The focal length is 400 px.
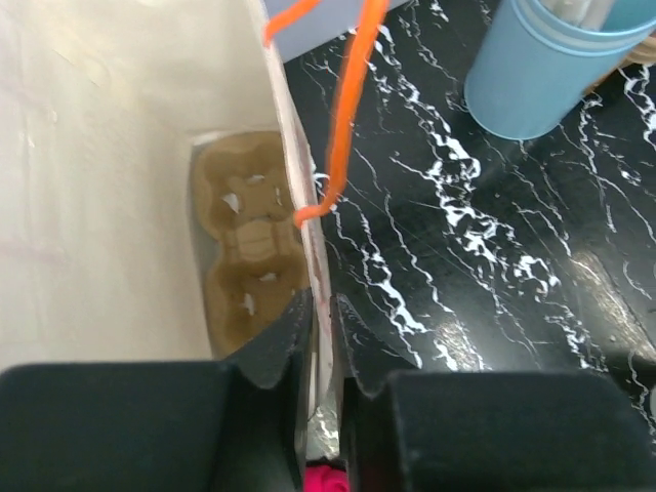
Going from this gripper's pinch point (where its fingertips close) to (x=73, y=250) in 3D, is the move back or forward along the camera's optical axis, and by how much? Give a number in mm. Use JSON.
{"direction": "forward", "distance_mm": 94}

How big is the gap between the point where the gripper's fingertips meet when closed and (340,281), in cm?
25.4

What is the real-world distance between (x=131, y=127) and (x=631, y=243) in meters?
0.46

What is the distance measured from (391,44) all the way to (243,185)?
8.99 inches

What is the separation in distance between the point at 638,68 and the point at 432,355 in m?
0.37

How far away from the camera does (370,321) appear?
0.357ft

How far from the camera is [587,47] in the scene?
0.895 ft

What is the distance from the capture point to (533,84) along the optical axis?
1.064ft

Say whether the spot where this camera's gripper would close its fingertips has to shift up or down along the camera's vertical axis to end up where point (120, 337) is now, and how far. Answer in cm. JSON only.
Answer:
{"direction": "down", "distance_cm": 4.0}

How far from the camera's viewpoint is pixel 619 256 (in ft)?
1.26

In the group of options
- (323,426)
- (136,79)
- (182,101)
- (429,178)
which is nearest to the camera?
(136,79)

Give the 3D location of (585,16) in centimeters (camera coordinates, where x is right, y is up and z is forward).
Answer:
(16.4, 14.9, 25.3)

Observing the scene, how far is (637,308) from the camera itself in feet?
1.23

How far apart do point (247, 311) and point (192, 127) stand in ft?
0.59

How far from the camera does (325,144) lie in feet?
1.40

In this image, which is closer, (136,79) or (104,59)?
(104,59)

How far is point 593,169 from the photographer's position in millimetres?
399

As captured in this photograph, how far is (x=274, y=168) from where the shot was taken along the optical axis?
0.39 m

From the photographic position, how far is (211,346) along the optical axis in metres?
0.38

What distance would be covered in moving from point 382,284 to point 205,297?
0.566 feet

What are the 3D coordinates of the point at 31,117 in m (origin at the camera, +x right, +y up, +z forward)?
(-0.170, 0.075, 0.225)

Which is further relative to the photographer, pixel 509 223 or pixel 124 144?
pixel 509 223

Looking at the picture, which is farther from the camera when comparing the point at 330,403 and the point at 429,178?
the point at 429,178

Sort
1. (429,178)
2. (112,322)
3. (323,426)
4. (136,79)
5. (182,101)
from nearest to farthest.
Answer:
(112,322)
(136,79)
(182,101)
(323,426)
(429,178)

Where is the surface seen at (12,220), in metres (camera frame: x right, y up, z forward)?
(-0.167, 0.015, 0.208)

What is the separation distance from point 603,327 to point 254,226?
34.4 cm

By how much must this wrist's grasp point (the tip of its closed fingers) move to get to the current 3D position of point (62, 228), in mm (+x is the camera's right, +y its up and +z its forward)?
(-158, 32, 88)
